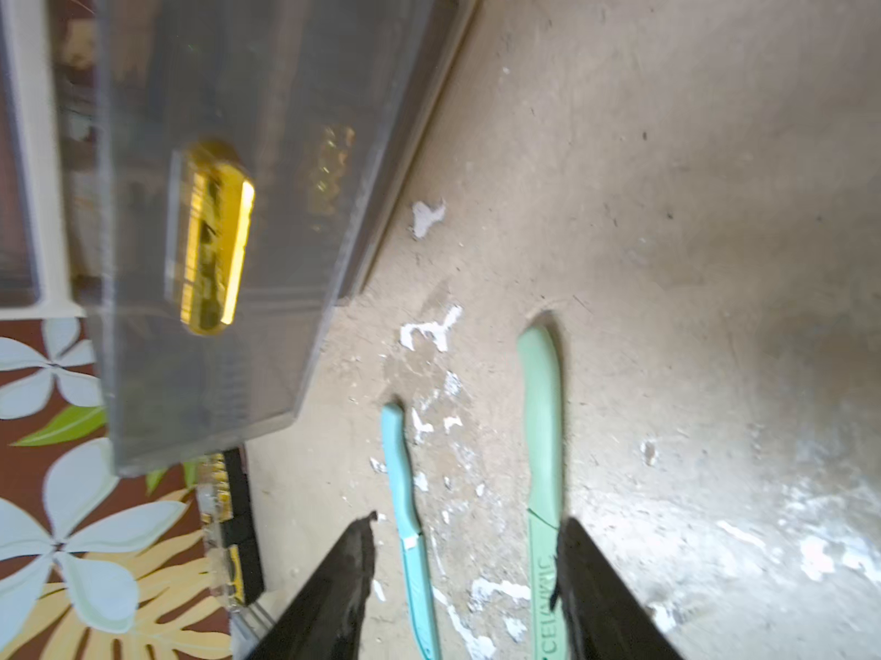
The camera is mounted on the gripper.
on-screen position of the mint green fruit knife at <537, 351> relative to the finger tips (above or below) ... above
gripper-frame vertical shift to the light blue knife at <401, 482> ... 0.114 m down
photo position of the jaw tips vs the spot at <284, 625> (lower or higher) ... higher
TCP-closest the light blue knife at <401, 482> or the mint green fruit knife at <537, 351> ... mint green fruit knife
